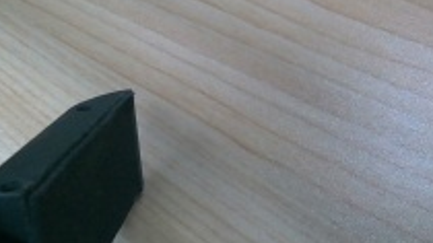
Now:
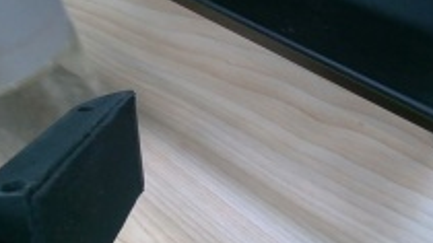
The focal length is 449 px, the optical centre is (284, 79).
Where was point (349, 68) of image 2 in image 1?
out of view
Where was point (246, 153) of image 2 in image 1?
out of view
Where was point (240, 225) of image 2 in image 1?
out of view
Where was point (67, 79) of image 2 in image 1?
out of view
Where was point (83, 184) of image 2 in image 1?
on the gripper
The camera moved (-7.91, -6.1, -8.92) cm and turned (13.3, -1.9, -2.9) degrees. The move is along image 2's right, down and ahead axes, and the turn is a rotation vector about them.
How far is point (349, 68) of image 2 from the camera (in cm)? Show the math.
Match in image 1: out of view, so can't triangulate
Estimated depth ≈ 26.1 cm
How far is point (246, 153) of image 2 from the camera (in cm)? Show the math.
Match in image 1: out of view, so can't triangulate
Estimated depth ≈ 24.2 cm
